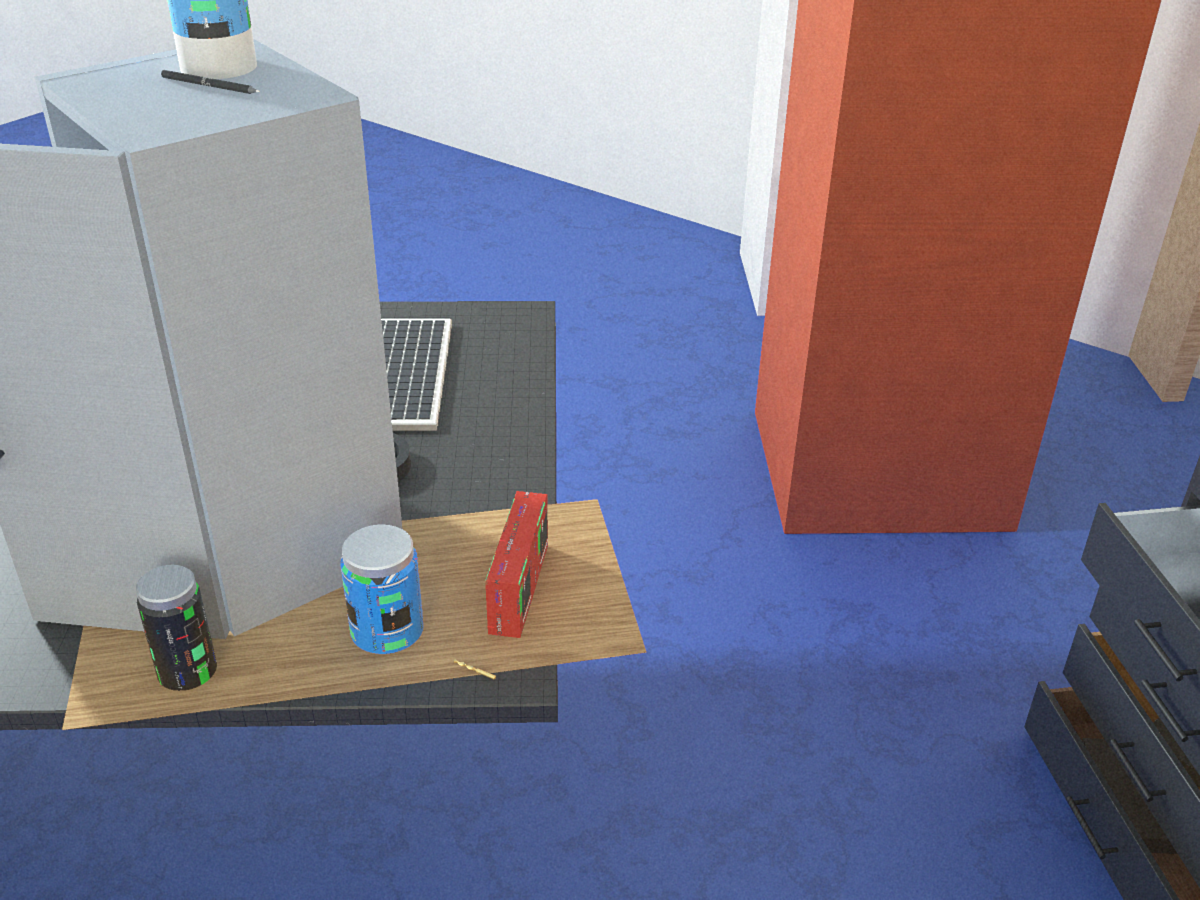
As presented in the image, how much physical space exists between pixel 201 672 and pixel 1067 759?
1.480m

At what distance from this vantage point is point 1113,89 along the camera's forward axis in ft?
7.039

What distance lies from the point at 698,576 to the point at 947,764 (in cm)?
64.6

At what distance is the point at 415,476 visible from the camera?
5.437 ft

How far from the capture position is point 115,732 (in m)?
2.222

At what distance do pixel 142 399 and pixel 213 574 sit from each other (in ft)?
0.759

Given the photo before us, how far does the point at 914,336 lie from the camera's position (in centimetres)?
242.4

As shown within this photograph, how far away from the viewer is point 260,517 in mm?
1347

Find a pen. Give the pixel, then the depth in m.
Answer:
(208, 82), 1.204 m

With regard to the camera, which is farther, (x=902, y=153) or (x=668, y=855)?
(x=902, y=153)

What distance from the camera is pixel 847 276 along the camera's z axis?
92.20 inches

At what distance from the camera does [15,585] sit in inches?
57.81

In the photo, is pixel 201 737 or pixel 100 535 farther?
pixel 201 737

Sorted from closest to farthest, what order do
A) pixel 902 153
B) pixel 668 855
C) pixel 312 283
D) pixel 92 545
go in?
pixel 312 283, pixel 92 545, pixel 668 855, pixel 902 153

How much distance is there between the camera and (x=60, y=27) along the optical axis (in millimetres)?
4682

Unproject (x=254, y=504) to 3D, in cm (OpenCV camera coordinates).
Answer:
(-37.5, 5.9, 133.3)

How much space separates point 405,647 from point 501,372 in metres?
0.604

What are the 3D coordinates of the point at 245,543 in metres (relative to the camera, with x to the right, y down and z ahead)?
(-0.390, 0.103, 1.350)
